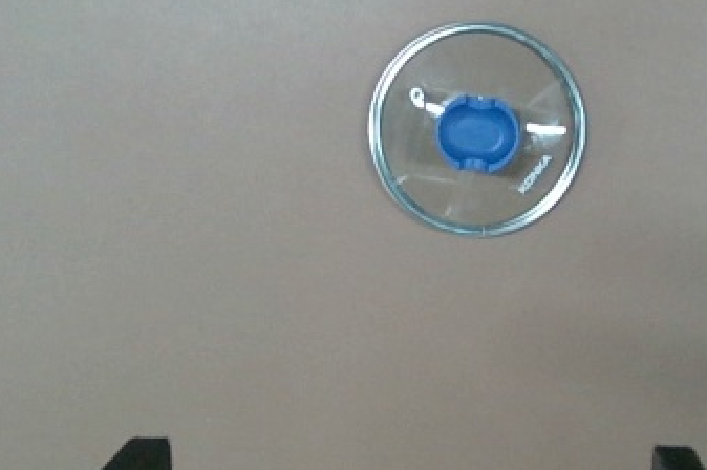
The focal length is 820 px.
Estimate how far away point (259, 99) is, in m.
0.66
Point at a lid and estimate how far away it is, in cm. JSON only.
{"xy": [479, 124], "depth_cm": 59.8}
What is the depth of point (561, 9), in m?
0.65
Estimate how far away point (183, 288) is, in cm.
67.7
